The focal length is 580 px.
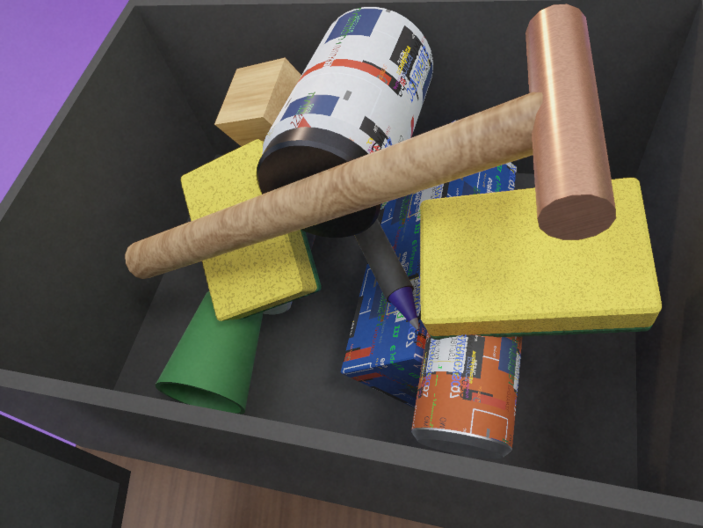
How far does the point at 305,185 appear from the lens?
0.975ft

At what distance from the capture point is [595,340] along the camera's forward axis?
416 millimetres

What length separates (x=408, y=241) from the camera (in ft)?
1.290

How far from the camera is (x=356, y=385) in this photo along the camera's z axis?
0.429 meters

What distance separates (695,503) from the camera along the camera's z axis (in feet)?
0.683

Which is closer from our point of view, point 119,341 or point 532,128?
point 532,128

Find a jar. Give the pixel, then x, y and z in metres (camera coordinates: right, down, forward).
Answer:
(349, 106), at (-0.001, -0.085, 0.313)

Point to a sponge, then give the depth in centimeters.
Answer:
[532,270], 28.5 centimeters

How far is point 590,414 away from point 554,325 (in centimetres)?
14.1

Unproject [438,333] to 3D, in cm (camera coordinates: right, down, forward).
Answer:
(4.6, 3.7, 30.5)

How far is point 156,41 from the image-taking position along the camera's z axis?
0.466 meters

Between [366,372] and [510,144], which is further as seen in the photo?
[366,372]

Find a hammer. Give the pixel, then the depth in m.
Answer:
(440, 158), 0.256 m

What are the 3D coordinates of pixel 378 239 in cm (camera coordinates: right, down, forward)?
(1.7, -1.5, 35.8)

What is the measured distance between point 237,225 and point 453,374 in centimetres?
14.1

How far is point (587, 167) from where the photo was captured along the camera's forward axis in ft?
0.671

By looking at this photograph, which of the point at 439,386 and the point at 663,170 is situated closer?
the point at 439,386

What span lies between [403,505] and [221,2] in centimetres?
36.1

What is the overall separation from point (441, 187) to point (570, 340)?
147 mm

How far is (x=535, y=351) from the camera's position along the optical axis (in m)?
0.419
